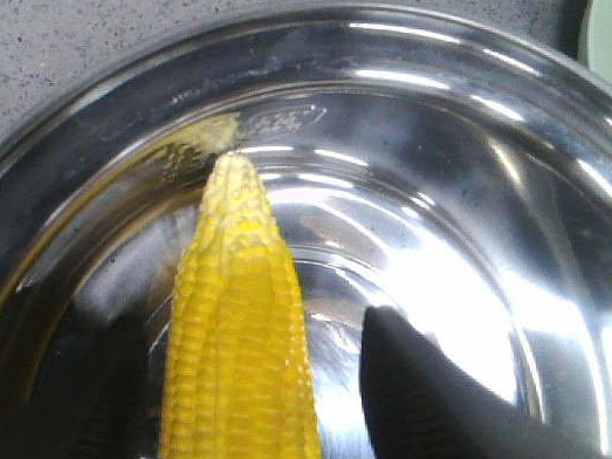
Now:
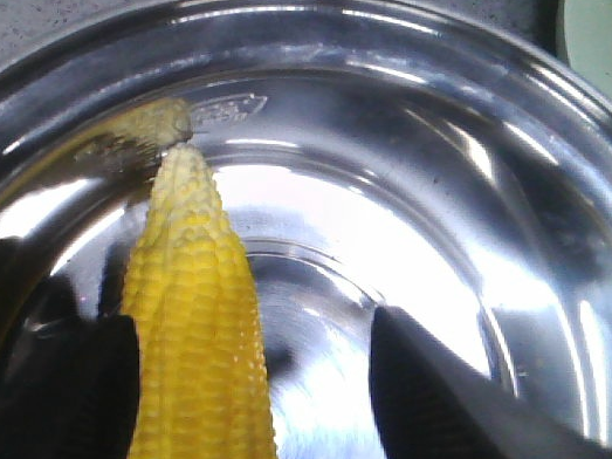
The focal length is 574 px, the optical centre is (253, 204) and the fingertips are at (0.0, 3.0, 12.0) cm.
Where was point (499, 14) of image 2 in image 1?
[526, 36]
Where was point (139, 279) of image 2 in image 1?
[194, 281]
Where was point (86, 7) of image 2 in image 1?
[125, 12]
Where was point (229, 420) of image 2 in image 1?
[281, 422]
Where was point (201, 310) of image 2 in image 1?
[254, 314]
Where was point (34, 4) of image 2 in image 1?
[75, 6]
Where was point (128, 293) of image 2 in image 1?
[181, 295]
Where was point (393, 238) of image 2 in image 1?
[429, 250]
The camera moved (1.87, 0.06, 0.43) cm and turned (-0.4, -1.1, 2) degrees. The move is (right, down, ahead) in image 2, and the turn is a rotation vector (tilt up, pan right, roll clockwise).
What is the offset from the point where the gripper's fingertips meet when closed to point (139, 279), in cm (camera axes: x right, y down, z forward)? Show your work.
In image 1: (194, 281)
Lens distortion: small
With the camera's turn undone = (194, 281) rotated by (0.4, 1.1, -2) degrees = (208, 279)
Shift in x = 208 - 139 = 69 px
Pixels from centre = 208 - 253 = -45 px
Depth = (focal length * move right - pixels from centre * move ahead) / shift = (574 * 1.87 - (-45) * 0.43) / 69 = (1073.38 - (-19.35)) / 69 = 1092.73 / 69 = 15.8 cm
Right of the camera = (x - centre x) * depth / focal length = (139 - 253) * 15.8 / 574 = -3.1 cm
Down from the camera = (y - centre y) * depth / focal length = (279 - 204) * 15.8 / 574 = 2.1 cm
From the fingertips = (right, down, depth) - fingertips = (-3.1, 2.1, 15.8) - (0.0, 3.0, 12.0) = (-3.1, -0.9, 3.8) cm
Would closing now pinch that exact spot? no
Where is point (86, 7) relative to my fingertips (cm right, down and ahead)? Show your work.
In image 1: (125, 12)
Lens distortion: small
With the camera's turn undone = (125, 12) rotated by (0.4, 1.1, -2) degrees = (130, 13)
Shift in x = 130 - 86 = 44 px
Pixels from centre = 130 - 253 = -123 px
Depth = (focal length * move right - pixels from centre * move ahead) / shift = (574 * 1.87 - (-123) * 0.43) / 44 = (1073.38 - (-52.89)) / 44 = 1126.27 / 44 = 25.6 cm
Right of the camera = (x - centre x) * depth / focal length = (86 - 253) * 25.6 / 574 = -7.4 cm
Down from the camera = (y - centre y) * depth / focal length = (7 - 204) * 25.6 / 574 = -8.8 cm
From the fingertips = (right, down, depth) - fingertips = (-7.4, -8.8, 25.6) - (0.0, 3.0, 12.0) = (-7.4, -11.8, 13.6) cm
Would closing now pinch that exact spot? no
